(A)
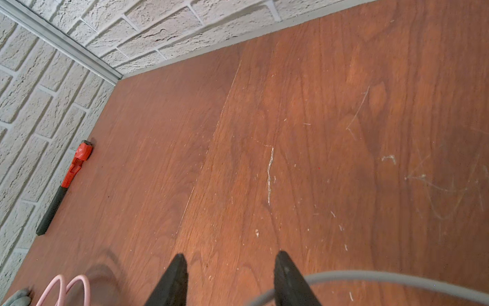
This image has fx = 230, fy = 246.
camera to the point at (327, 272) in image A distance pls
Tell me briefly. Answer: Its depth is about 0.169 m.
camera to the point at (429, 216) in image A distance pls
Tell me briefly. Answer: 0.150 m from the camera.
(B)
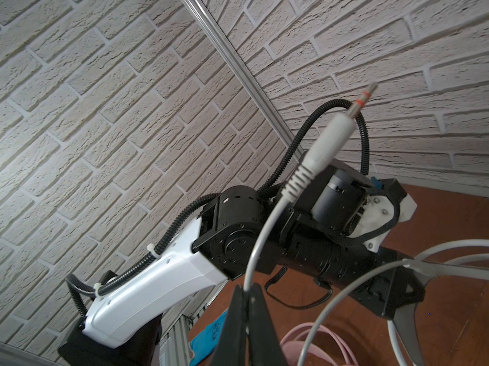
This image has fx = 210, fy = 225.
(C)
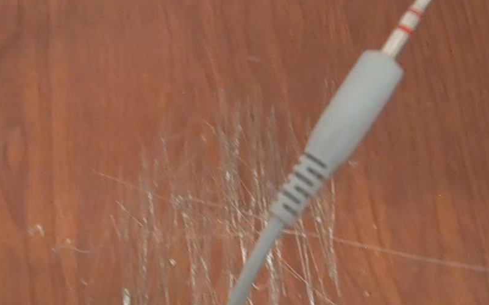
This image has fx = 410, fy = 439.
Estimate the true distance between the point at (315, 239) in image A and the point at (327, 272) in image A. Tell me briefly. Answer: 0.021 m or so.
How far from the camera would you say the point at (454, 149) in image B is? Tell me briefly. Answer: 0.411 m, roughly.
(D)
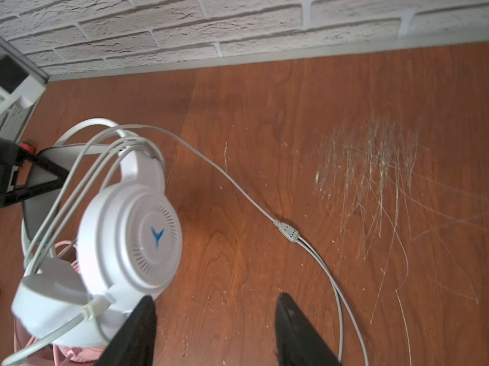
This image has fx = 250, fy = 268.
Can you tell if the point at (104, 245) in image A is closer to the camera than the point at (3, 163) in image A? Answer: yes
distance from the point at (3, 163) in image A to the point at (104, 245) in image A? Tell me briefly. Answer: I get 0.464 m.
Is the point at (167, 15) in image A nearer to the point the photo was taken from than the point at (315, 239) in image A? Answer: no
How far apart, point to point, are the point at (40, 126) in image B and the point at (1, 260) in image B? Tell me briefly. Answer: 0.350 m or so.
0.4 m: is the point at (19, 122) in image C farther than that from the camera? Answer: no
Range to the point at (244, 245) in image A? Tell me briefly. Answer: Looks like 0.215 m.
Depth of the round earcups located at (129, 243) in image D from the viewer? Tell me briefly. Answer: About 0.171 m.
